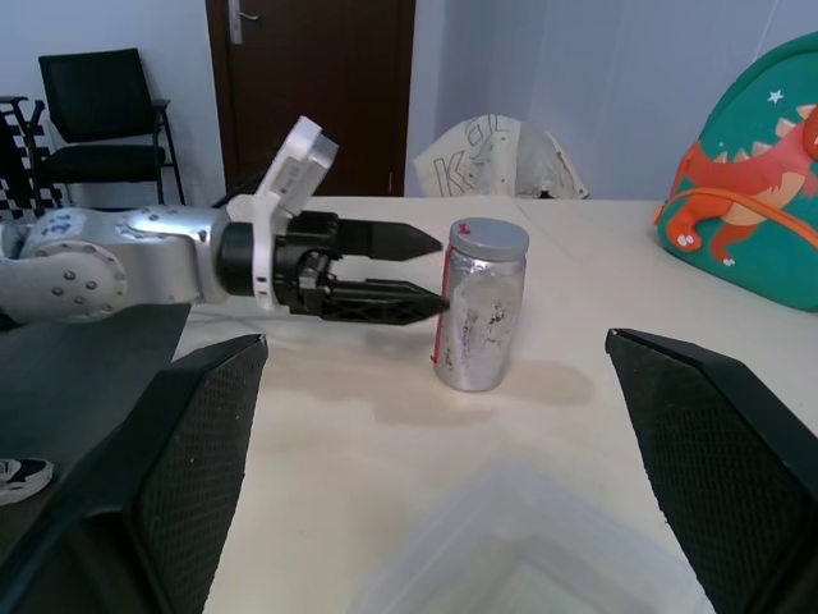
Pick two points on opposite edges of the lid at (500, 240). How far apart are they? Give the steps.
True span ≈ 5.0 cm
Opposite edges: (449, 234), (528, 244)
Span in the image = √((528 - 449)² + (244 - 234)²) = 80 px
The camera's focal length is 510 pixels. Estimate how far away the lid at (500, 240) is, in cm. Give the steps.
Distance from the camera = focal length · true span / span in the image = 510 · 5.0 / 80 = 31.9 cm
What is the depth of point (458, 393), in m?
0.36
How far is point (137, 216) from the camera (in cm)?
31.3
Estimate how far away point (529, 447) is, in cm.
32.2
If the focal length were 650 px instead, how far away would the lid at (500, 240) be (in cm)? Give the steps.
Distance from the camera = focal length · true span / span in the image = 650 · 5.0 / 80 = 40.6 cm
